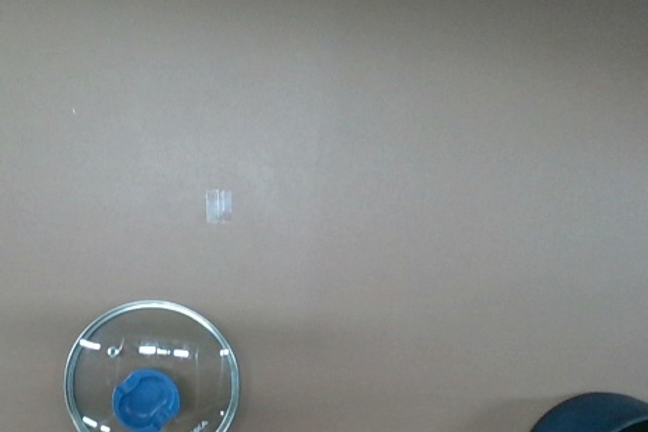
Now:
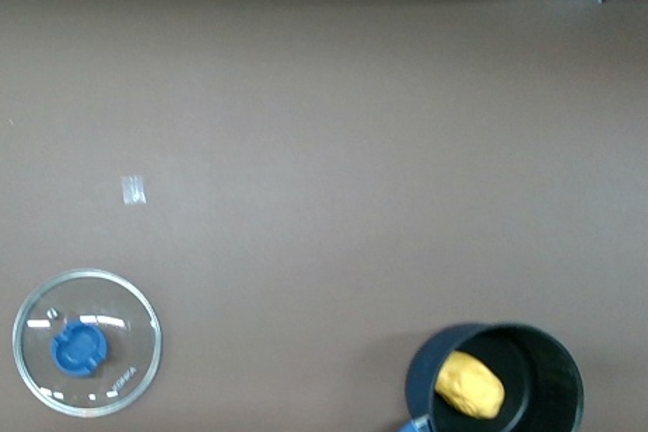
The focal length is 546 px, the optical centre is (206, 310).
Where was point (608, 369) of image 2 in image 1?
out of view
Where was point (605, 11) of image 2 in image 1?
out of view
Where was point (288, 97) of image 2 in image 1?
[421, 101]
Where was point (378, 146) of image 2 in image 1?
[525, 170]
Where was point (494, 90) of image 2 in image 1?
out of view
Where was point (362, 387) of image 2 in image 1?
out of view
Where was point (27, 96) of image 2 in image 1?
[94, 78]
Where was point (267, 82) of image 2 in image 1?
[397, 79]
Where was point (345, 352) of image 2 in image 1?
[454, 416]
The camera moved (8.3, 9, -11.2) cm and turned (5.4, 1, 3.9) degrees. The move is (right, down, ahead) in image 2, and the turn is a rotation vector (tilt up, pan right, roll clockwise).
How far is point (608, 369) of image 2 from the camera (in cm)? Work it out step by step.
Same point in image 1: out of view, so can't triangulate
Estimated depth: about 65.9 cm
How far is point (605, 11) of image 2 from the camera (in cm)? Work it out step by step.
Same point in image 1: out of view, so can't triangulate
Estimated depth: about 63.8 cm
